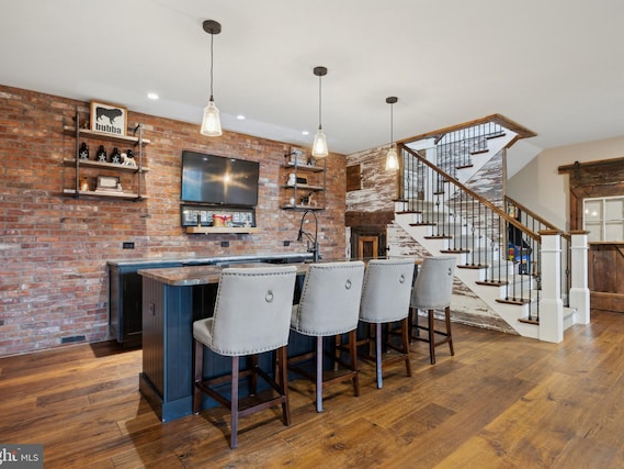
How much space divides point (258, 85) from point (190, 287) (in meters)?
2.20

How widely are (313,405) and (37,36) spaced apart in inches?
134

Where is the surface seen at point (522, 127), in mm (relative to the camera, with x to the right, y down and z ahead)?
(2876, -1452, 4680)

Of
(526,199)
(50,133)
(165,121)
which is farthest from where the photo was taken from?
(526,199)

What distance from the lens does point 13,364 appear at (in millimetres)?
3243

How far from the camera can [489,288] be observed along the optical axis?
167 inches

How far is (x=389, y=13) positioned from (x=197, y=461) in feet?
9.68

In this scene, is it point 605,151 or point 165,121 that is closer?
point 165,121

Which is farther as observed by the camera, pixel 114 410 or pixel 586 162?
pixel 586 162

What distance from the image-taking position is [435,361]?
126 inches

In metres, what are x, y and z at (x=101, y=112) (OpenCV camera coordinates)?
(-2.34, -1.36, 3.90)

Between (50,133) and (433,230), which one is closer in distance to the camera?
(50,133)

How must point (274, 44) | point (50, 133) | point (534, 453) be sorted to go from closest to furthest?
point (534, 453)
point (274, 44)
point (50, 133)

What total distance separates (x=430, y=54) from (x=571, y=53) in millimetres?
1154

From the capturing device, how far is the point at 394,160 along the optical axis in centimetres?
378

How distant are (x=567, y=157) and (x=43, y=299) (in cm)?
762

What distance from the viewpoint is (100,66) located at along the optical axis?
10.2 feet

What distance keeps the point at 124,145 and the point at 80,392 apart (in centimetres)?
278

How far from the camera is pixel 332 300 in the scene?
7.45ft

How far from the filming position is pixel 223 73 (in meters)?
3.24

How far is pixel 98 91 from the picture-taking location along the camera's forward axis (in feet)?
12.0

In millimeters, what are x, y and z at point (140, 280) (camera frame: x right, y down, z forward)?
(-1824, 491, 3733)

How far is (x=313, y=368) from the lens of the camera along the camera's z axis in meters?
2.92
